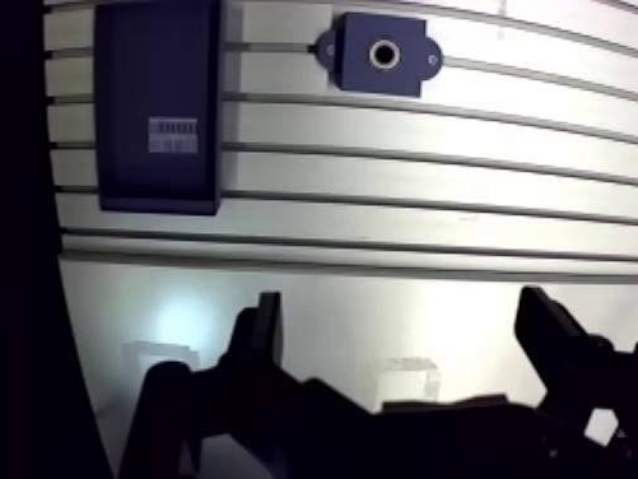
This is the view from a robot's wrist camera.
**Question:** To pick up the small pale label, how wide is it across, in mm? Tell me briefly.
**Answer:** The small pale label is roughly 36mm across.

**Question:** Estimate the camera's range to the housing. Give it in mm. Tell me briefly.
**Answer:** The scene depth at the housing is 423mm.

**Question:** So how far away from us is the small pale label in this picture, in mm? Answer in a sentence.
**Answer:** As far as I can tell, the small pale label is 461mm from the camera.

